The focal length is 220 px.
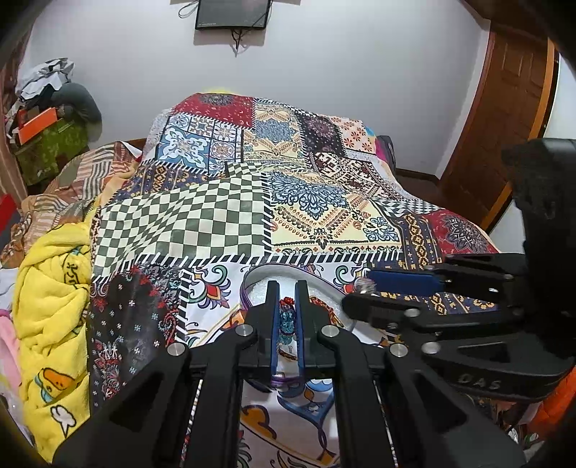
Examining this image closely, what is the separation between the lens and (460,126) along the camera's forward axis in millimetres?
1427

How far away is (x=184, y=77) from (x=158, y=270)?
132.5 centimetres

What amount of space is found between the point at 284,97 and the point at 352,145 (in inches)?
32.39

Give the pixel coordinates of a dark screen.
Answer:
[232, 13]

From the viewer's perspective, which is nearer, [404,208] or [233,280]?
[233,280]

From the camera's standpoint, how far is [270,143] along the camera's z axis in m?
0.55

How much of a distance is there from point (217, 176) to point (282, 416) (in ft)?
1.41

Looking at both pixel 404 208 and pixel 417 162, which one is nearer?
pixel 404 208

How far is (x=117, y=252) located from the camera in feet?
0.71

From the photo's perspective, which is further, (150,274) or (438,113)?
(438,113)

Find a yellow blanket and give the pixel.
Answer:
(50, 306)

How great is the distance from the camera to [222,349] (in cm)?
6.8

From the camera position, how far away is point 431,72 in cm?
110.6

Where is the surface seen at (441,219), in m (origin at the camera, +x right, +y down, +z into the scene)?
(0.283, -0.023, 0.338)

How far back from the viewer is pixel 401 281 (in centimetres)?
13.6

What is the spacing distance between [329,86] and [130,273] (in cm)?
146.9

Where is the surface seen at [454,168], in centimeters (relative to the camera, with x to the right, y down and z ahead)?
(157.3, -60.7, 161.1)

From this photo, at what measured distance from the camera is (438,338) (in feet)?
0.24

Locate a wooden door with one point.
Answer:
(504, 104)

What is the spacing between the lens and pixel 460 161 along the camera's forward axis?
151.4 cm
